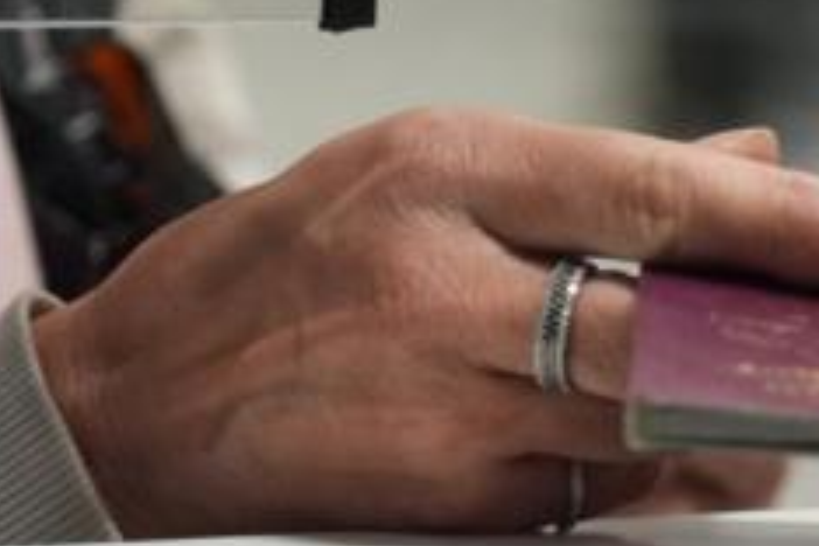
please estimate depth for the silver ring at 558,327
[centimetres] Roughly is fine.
About 61 cm from the camera.
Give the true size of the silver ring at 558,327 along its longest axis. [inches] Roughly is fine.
Best guess, 1 in.
